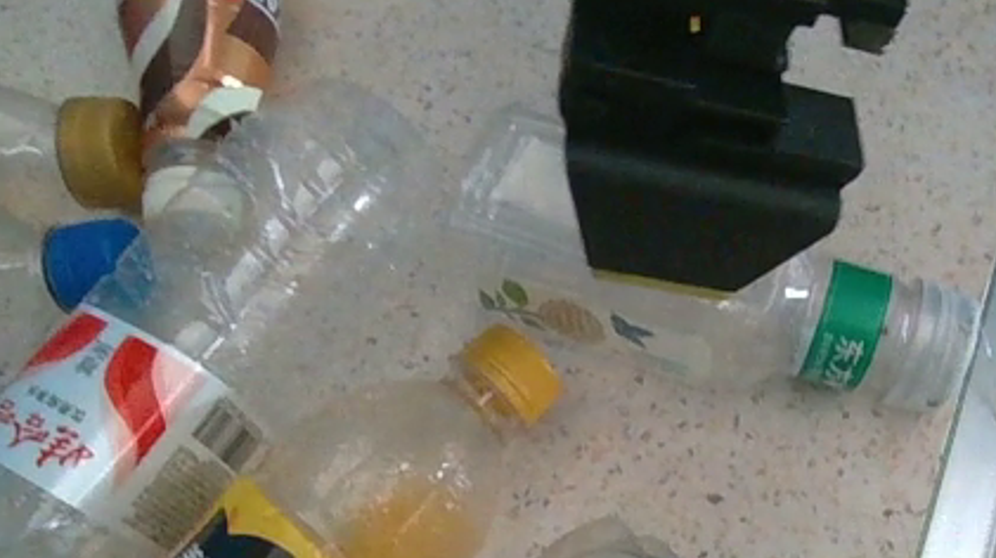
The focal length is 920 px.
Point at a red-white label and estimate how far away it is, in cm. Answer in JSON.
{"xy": [112, 422], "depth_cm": 24.3}
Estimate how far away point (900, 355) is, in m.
0.276
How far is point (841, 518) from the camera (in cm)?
28.6
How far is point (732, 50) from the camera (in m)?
0.175
